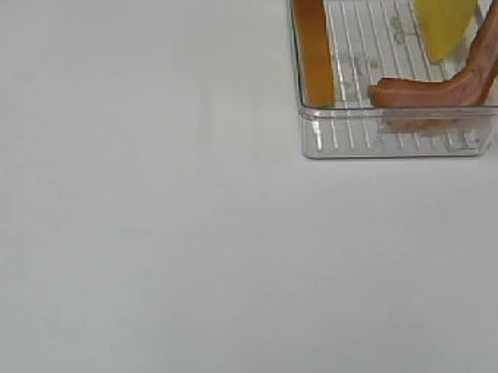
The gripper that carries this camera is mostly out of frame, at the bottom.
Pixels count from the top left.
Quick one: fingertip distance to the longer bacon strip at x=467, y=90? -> ~0.412 m.
